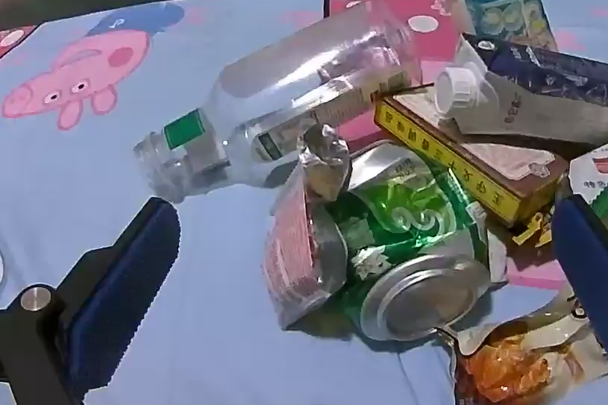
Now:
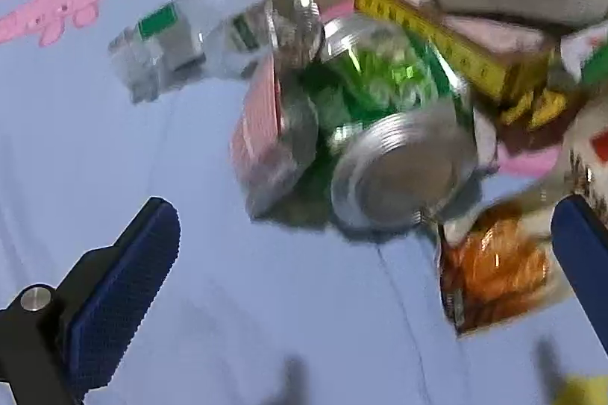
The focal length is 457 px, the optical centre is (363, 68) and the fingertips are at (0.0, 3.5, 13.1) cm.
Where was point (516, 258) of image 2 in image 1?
[521, 367]
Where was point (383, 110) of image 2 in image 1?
[404, 233]
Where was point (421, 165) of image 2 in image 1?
[440, 291]
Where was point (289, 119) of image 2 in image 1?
[319, 246]
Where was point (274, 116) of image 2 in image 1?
[307, 248]
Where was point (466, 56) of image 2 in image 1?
[482, 182]
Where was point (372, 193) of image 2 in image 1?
[396, 315]
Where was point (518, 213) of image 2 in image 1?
[525, 329]
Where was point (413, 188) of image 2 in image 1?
[432, 308]
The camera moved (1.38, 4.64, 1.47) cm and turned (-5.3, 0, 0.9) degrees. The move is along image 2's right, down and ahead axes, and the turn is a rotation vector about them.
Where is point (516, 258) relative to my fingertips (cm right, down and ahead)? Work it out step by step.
In image 1: (521, 367)
Lens distortion: too large to triangulate
Estimated depth ≈ 18.1 cm
Right of the camera ≈ 6.7 cm
Down from the camera ≈ 8.4 cm
From the fingertips = (right, down, depth) - fingertips = (6.7, 8.4, 18.1) - (0.0, 3.5, 13.1) = (6.7, 4.9, 5.0) cm
Would closing now pinch that exact spot? no
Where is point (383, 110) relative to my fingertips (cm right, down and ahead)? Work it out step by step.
In image 1: (404, 233)
Lens distortion: too large to triangulate
Estimated depth ≈ 23.1 cm
Right of the camera = (x - centre x) · depth / focal length = (383 - 363) · 23.1 / 457 = 1.0 cm
Down from the camera = (y - centre y) · depth / focal length = (110 - 68) · 23.1 / 457 = 2.1 cm
From the fingertips = (right, down, depth) - fingertips = (1.0, 2.1, 23.1) - (0.0, 3.5, 13.1) = (1.0, -1.4, 10.0) cm
Would closing now pinch that exact spot? no
